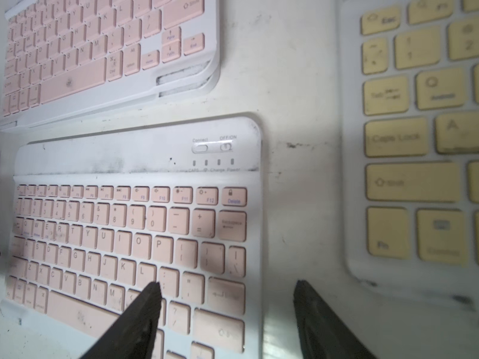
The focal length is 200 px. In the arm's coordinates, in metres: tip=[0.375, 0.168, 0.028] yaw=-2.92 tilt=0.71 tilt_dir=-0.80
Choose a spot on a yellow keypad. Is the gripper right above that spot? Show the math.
Yellow keypad: pixel (461, 129)
Spot straight below the gripper: (241, 280)
Offset right in the image ≈ 0.093 m
Offset up in the image ≈ 0.066 m
Image right, in the arm's axes = (cos(yaw), sin(yaw)) = (cos(-2.92), sin(-2.92)) = (-0.976, -0.220)
Image up, in the arm's axes = (-sin(yaw), cos(yaw)) = (0.220, -0.976)
Move = offset right * image right + offset up * image up = 0.093 * (-0.976, -0.220) + 0.066 * (0.220, -0.976) = (-0.076, -0.085) m
New position = tip + move = (0.375, 0.168) + (-0.076, -0.085) = (0.299, 0.083) m
Distance to move = sqrt((-0.076)^2 + (-0.085)^2) = 0.114 m
Lined up (within 0.02 m)? 0.114 >= 0.02, so no
